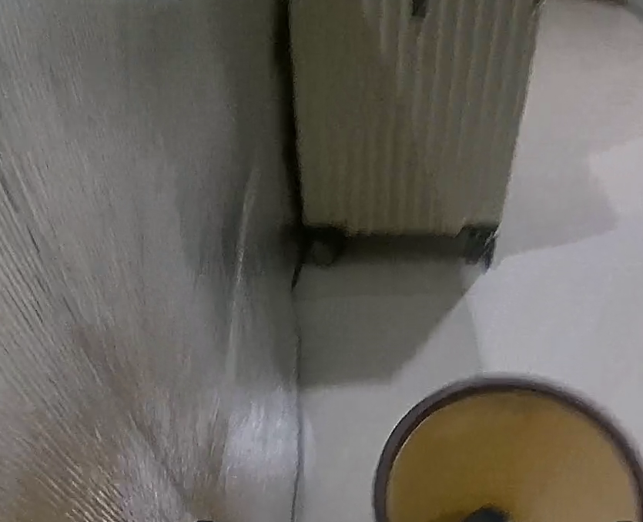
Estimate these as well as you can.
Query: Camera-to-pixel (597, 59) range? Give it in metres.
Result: about 1.814 metres
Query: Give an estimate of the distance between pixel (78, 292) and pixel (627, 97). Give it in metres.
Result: about 1.803 metres
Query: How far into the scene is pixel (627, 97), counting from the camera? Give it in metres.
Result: about 1.579 metres
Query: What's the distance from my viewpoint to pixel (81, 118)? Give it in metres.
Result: about 0.194 metres
